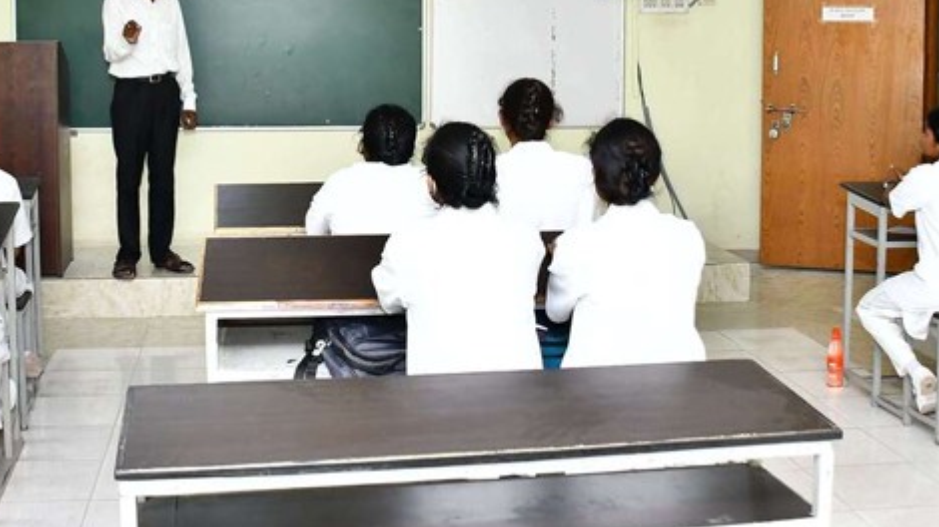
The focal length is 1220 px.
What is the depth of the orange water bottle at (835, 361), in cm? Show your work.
Endpoints: (835, 327), (835, 388)
Actual size ≈ 24.7 cm
Size in pixels = 388 - 327 = 61 px
Distance from the camera = focal length · actual size / size in pixels = 1220 · 24.7 / 61 = 494.0 cm
